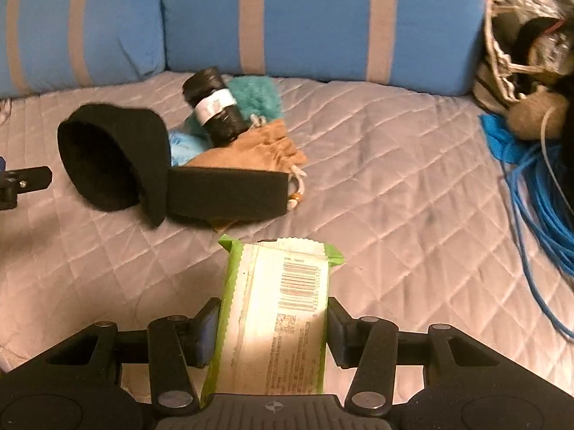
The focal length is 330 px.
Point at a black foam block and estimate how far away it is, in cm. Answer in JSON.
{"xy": [202, 193], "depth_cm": 28.6}
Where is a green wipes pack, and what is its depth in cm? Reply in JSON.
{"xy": [271, 340], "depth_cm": 12.5}
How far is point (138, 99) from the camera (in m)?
0.518
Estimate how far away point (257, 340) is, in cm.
12.4
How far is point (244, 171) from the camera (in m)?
0.283
